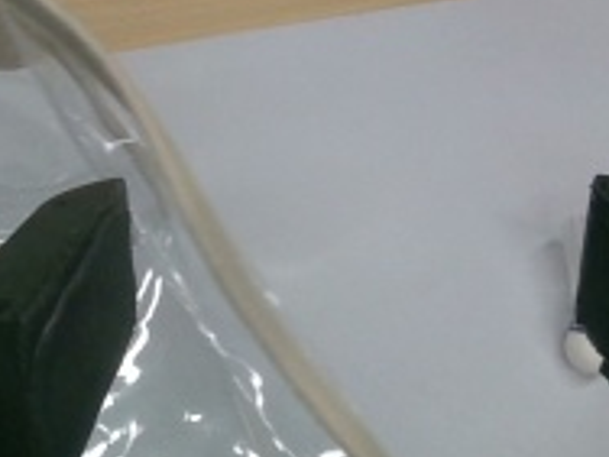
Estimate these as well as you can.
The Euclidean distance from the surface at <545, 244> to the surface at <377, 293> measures 115 mm.
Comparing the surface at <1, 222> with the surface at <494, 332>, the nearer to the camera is the surface at <1, 222>.
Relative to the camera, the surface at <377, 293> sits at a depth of 373 mm.
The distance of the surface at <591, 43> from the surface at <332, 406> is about 340 mm.
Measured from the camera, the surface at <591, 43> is 510 mm away.
